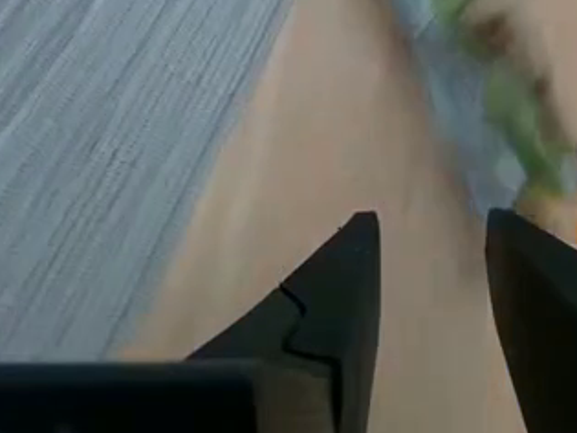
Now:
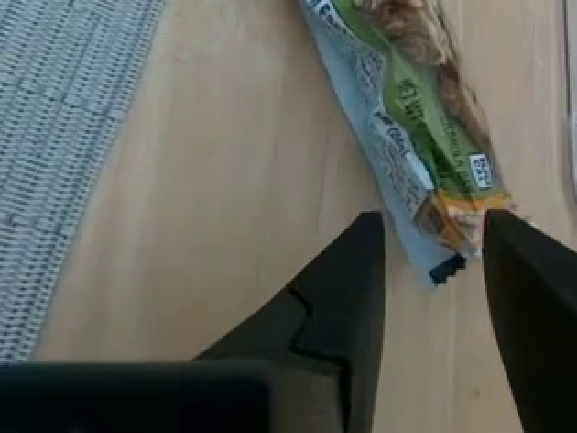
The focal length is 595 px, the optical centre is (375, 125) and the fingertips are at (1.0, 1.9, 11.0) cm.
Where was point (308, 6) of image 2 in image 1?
[413, 23]
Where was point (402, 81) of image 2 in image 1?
[496, 89]
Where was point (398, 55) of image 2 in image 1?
[496, 66]
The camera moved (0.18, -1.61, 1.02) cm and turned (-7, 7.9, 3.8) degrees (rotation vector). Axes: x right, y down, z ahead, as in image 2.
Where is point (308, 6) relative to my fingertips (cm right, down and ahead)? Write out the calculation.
In image 1: (413, 23)
Lens distortion: small
Without the rotation = (413, 23) rotated by (7, -7.9, -3.8) degrees = (321, -54)
Shift in y = -54 − 6 = -60 px
Pixels from centre = -54 − 125 = -179 px
Depth = (focal length × move down − pixels from centre × move ahead) / shift = (595 × (-1.61) − (-179) × 1.02) / (-60) = (-957.95 − (-182.58)) / (-60) = -775.37 / (-60) = 12.9 cm
Right of the camera = (x − centre x) × depth / focal length = (308 − 375) × 12.9 / 595 = -1.5 cm
Down from the camera = (y − centre y) × depth / focal length = (6 − 125) × 12.9 / 595 = -2.6 cm
From the fingertips = (right, down, depth) − fingertips = (-1.5, -2.6, 12.9) − (1.0, 1.9, 11.0) = (-2.5, -4.5, 1.9) cm
Is that point where the fingertips would close? no
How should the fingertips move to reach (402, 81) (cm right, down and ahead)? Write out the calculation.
In image 1: (496, 89)
Lens distortion: small
Without the rotation = (496, 89) rotated by (7, -7.9, -3.8) degrees = (409, 11)
Shift in y = 11 − 81 = -70 px
Pixels from centre = 11 − 125 = -114 px
Depth = (focal length × move down − pixels from centre × move ahead) / shift = (595 × (-1.61) − (-114) × 1.02) / (-70) = (-957.95 − (-116.28)) / (-70) = -841.67 / (-70) = 12.0 cm
Right of the camera = (x − centre x) × depth / focal length = (402 − 375) × 12.0 / 595 = 0.5 cm
Down from the camera = (y − centre y) × depth / focal length = (81 − 125) × 12.0 / 595 = -0.9 cm
From the fingertips = (right, down, depth) − fingertips = (0.5, -0.9, 12.0) − (1.0, 1.9, 11.0) = (-0.5, -2.8, 1.0) cm
Is that point where the fingertips would close? no
